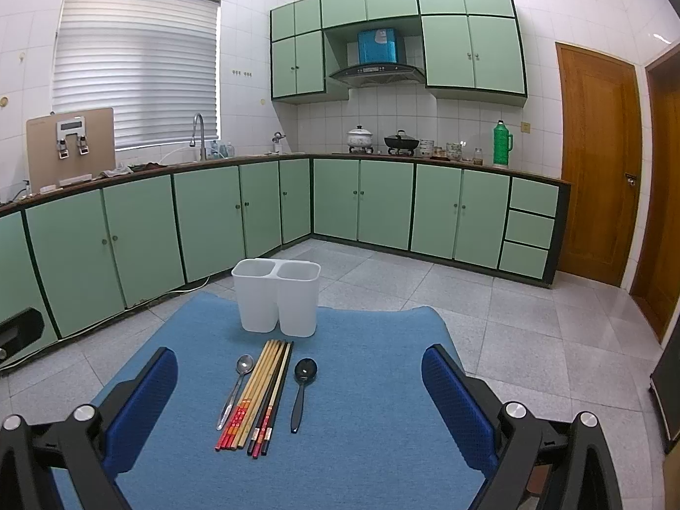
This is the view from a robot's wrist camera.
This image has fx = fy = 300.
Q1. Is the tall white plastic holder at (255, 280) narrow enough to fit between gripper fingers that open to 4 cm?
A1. No.

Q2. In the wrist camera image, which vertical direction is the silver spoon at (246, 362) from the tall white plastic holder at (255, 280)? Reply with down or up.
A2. down

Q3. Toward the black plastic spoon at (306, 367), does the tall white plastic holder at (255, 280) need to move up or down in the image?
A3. down

